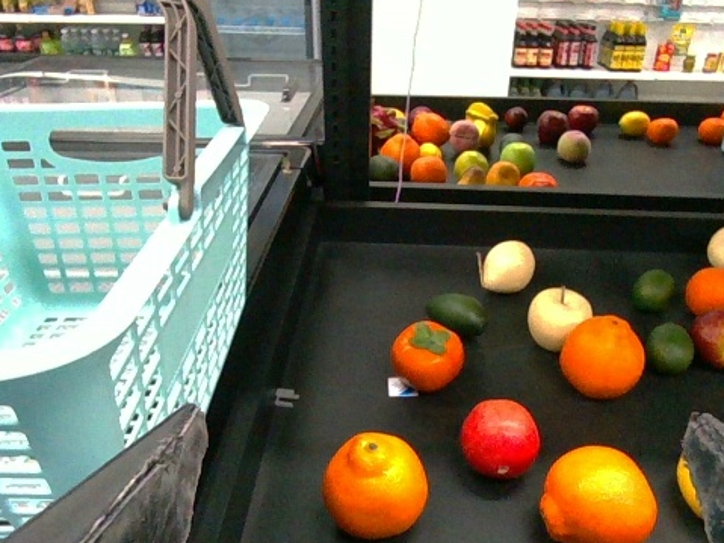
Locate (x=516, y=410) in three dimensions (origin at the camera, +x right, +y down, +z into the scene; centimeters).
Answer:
(15.5, 14.0, 59.5)

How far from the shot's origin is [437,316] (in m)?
0.824

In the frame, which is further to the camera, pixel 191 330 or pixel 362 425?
pixel 362 425

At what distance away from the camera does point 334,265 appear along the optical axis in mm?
1002

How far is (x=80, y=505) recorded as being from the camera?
75mm

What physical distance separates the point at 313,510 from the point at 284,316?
0.876 feet

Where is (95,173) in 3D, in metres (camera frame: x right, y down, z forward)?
(-0.240, -0.088, 0.559)

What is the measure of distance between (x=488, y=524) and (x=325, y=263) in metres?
0.551

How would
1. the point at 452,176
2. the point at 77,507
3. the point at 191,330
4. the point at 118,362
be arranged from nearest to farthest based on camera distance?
the point at 77,507
the point at 118,362
the point at 191,330
the point at 452,176

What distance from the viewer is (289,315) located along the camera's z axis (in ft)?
2.585

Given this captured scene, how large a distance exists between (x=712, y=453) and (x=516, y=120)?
1.752 m

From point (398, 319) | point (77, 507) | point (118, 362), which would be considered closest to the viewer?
point (77, 507)

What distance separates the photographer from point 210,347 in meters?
0.437

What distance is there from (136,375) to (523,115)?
164.1 cm

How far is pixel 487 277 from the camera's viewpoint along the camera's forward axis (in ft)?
3.016

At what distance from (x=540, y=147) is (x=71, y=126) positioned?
51.21 inches

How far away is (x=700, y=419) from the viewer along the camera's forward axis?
93mm

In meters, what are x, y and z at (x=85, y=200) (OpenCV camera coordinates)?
(-0.255, -0.065, 0.571)

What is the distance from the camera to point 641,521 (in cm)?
49.1

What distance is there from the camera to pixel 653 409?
0.692 metres

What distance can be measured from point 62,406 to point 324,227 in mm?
850

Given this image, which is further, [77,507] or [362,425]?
[362,425]

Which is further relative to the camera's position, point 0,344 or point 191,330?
point 0,344
